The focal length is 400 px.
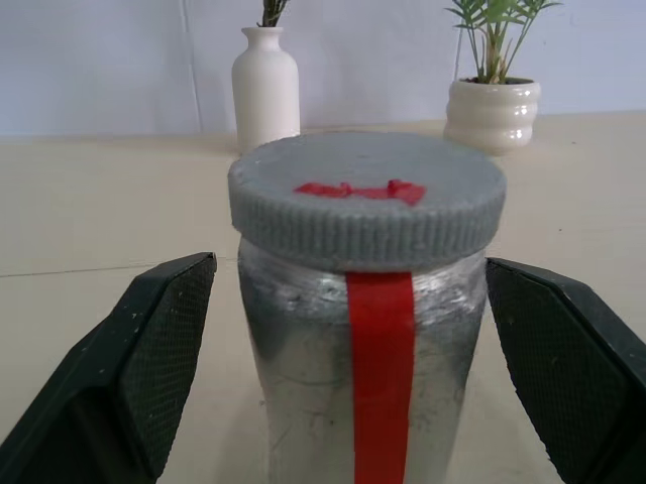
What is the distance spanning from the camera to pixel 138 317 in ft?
0.212

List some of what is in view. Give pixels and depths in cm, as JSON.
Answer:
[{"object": "jar", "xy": [367, 343], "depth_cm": 6.0}]

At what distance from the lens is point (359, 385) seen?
63mm

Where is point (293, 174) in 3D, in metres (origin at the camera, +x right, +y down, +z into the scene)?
(-0.005, -0.012, 0.068)

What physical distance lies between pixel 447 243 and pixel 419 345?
1.6 centimetres

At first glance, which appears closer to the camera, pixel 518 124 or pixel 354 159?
pixel 354 159

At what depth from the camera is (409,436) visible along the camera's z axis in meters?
0.070

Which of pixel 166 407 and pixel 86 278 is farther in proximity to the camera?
pixel 86 278

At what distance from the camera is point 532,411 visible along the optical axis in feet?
0.251

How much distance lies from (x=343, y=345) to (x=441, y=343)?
16mm

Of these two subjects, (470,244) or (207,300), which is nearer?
(470,244)

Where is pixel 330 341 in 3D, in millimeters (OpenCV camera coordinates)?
(1, 15, 60)

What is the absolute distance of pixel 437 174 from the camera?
0.070m

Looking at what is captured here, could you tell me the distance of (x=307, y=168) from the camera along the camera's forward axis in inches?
2.80

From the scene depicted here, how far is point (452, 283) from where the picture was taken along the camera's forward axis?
63mm

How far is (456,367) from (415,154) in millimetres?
41

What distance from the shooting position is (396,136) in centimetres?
9.2

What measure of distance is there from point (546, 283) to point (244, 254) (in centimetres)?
5.6
